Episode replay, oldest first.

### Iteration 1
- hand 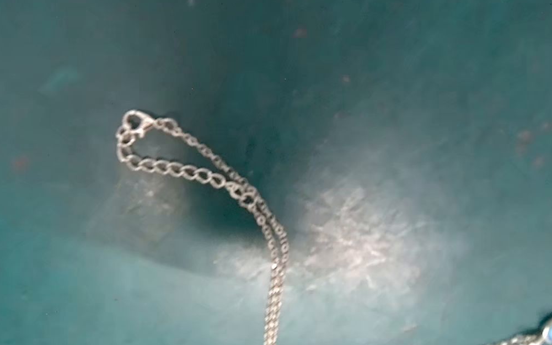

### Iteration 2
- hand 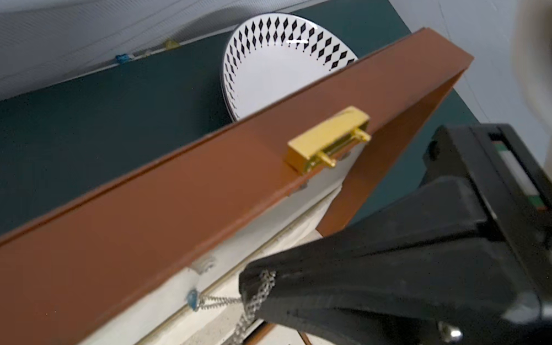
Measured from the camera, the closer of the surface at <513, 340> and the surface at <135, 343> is the surface at <513, 340>.
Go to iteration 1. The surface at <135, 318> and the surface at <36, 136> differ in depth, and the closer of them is the surface at <36, 136>.
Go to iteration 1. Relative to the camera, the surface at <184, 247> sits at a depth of 4.6 in.
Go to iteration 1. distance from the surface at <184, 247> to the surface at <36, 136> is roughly 2.1 in
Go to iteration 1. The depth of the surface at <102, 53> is 3.7 in.
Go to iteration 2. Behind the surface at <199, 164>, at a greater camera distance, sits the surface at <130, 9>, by 8.9 in.
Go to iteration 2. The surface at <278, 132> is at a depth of 4.7 in.
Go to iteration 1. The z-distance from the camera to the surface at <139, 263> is 4.6 in.
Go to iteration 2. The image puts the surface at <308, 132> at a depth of 4.5 in.
